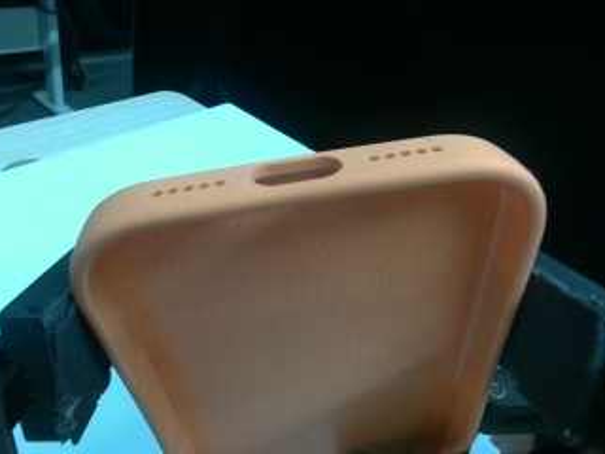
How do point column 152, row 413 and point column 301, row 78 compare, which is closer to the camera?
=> Point column 152, row 413.
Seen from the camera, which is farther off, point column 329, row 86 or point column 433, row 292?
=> Point column 329, row 86.
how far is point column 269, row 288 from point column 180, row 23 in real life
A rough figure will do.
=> 150 cm.
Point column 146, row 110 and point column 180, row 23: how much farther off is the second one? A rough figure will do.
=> 86 cm.
